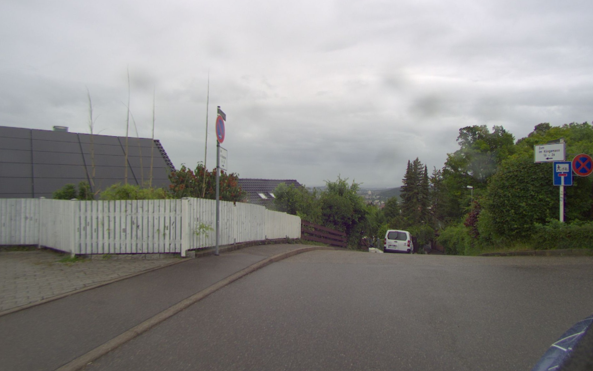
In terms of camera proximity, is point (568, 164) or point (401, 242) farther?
point (401, 242)

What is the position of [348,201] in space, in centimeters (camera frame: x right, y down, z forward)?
(302, 89, 1956)

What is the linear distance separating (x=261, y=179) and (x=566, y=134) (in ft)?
178

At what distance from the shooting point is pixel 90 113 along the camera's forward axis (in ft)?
21.9

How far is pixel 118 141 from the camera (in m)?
16.2

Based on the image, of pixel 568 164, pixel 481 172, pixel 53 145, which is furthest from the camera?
pixel 481 172

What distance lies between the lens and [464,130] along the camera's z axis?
79433 mm

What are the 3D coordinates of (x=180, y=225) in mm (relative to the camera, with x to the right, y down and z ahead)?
(-2222, 742, 6414)

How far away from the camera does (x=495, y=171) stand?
1134 centimetres

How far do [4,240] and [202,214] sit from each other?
4.54 metres

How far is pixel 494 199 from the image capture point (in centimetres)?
1073

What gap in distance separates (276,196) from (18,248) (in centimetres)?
921

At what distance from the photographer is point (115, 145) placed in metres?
15.8

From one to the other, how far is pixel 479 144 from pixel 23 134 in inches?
3072

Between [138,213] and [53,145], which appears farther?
[53,145]

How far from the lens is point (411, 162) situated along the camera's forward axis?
229 feet

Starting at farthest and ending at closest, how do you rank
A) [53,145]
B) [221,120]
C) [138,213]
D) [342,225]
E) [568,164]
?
[342,225]
[53,145]
[568,164]
[221,120]
[138,213]

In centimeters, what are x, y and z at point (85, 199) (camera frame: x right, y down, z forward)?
(-496, 30, 784)

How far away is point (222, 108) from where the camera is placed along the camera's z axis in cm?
723

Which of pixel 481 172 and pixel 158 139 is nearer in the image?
pixel 158 139

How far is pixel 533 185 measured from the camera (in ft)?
32.0

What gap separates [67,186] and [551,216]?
12.5m

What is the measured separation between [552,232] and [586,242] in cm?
73
